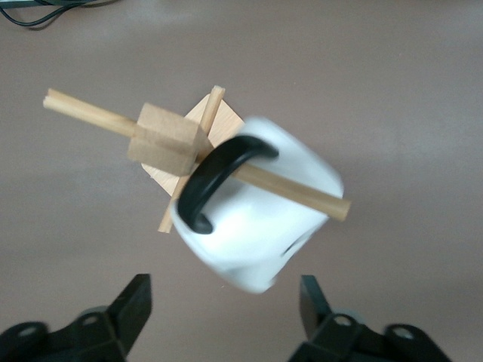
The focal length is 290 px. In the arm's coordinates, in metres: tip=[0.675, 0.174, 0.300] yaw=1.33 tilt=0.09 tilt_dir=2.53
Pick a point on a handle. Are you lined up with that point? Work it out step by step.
Handle: pixel (215, 177)
Going straight down, the gripper lands at: (231, 222)
Error right in the picture ≈ -0.002 m
Error up in the picture ≈ 0.065 m
Picture right, in the arm's axes = (cos(yaw), sin(yaw)) = (cos(1.33), sin(1.33)) = (0.238, 0.971)
Picture up, in the arm's axes = (-sin(yaw), cos(yaw)) = (-0.971, 0.238)
Move = error right · picture right + error up · picture up = -0.002 · (0.238, 0.971) + 0.065 · (-0.971, 0.238) = (-0.064, 0.014) m
Goal = tip + move = (0.675, 0.174) + (-0.064, 0.014) = (0.611, 0.188) m
Length of the move = √((-0.064)² + 0.014²) = 0.066 m
Lined up (within 0.02 m)? 0.066 ≥ 0.02, so no
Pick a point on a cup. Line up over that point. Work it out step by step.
Cup: pixel (260, 227)
Going straight down, the gripper lands at: (231, 222)
Error right in the picture ≈ 0.021 m
Error up in the picture ≈ 0.037 m
Picture right, in the arm's axes = (cos(yaw), sin(yaw)) = (cos(1.33), sin(1.33)) = (0.238, 0.971)
Picture up, in the arm's axes = (-sin(yaw), cos(yaw)) = (-0.971, 0.238)
Move = error right · picture right + error up · picture up = 0.021 · (0.238, 0.971) + 0.037 · (-0.971, 0.238) = (-0.031, 0.029) m
Goal = tip + move = (0.675, 0.174) + (-0.031, 0.029) = (0.644, 0.203) m
Length of the move = √((-0.031)² + 0.029²) = 0.042 m
Lined up before the move (within 0.02 m)? 0.042 ≥ 0.02, so no
